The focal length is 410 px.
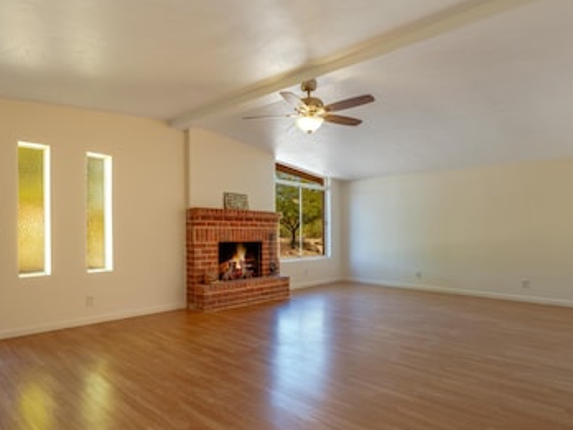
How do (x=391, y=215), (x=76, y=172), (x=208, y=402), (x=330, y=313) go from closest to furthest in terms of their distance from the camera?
1. (x=208, y=402)
2. (x=76, y=172)
3. (x=330, y=313)
4. (x=391, y=215)

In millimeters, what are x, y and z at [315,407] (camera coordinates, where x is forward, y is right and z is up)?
(2615, 158, -1219)

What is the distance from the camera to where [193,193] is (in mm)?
5785

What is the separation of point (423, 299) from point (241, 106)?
4347mm

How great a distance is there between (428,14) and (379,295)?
16.4ft

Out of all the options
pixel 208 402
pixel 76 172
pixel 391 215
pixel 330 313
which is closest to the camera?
pixel 208 402

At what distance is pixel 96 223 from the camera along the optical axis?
489 cm

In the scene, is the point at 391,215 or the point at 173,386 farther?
the point at 391,215

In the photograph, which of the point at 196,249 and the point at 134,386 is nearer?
the point at 134,386

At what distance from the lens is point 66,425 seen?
2177 millimetres

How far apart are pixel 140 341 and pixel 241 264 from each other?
2740 millimetres

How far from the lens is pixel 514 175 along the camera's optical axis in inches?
281

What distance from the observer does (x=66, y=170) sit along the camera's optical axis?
4439 mm

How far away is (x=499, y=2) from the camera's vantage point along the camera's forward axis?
2844 millimetres

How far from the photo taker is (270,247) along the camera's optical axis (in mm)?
7011

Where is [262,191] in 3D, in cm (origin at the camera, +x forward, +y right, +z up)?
(708, -47, 38)

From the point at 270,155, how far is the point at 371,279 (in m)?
3.38

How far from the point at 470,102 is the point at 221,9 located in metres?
3.20

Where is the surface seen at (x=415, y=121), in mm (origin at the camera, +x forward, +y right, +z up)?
(5528, 1547, 1159)

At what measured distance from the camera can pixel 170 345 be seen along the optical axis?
384 centimetres

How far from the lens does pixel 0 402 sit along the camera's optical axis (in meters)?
2.40

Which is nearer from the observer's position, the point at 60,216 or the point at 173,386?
the point at 173,386

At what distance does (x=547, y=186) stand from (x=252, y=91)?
495cm
